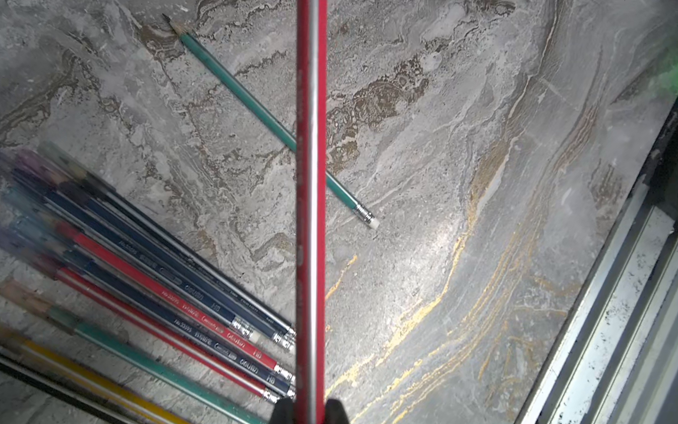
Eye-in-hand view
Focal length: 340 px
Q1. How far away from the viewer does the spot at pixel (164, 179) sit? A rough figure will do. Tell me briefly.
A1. It's 206 mm away.

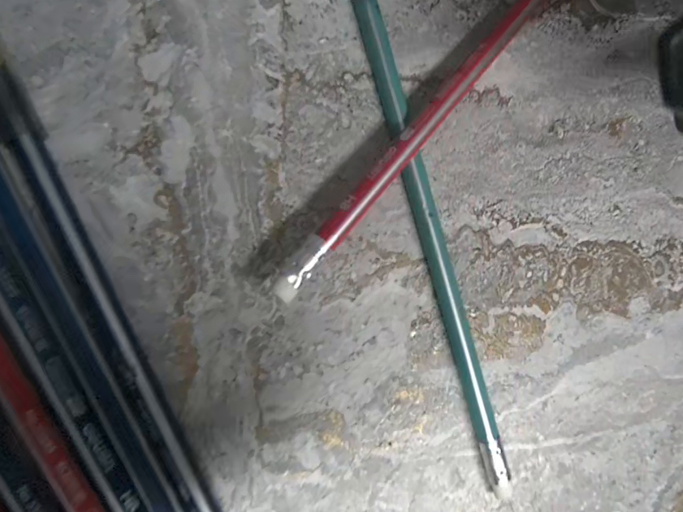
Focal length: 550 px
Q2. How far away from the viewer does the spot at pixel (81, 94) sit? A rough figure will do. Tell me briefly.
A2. It's 165 mm away.

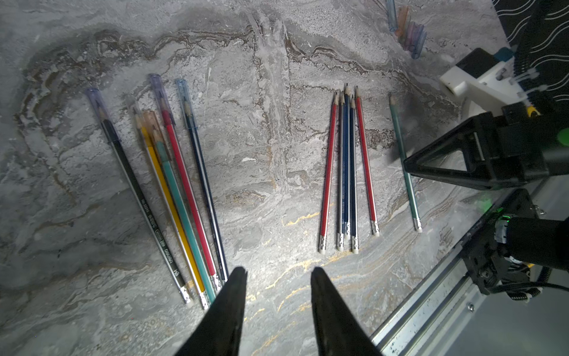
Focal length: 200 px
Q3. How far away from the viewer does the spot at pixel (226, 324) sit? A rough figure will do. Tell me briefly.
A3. It's 66 mm away.

